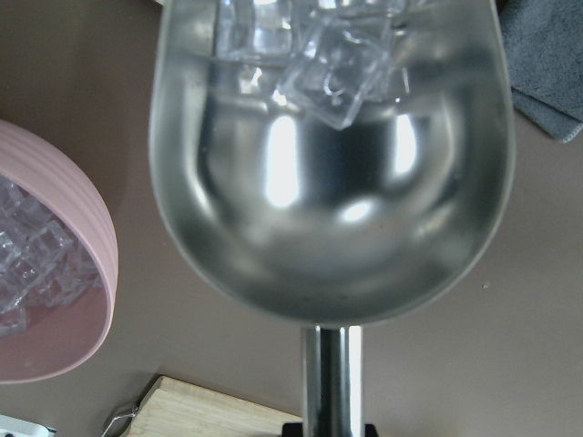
Q: What distance is the spot at pixel column 25, row 421 from the camera at?
A: The depth is 49.1 centimeters.
Q: What is the distance between the camera and the spot at pixel column 524, row 129?
A: Around 30.5 centimeters.
Q: Quick one: the spot at pixel column 276, row 121 or the spot at pixel column 115, row 91, which is farther out from the camera?
A: The spot at pixel column 115, row 91 is further.
Q: Estimate how far from the lens the spot at pixel column 465, row 414 is.
A: About 51.8 centimeters.
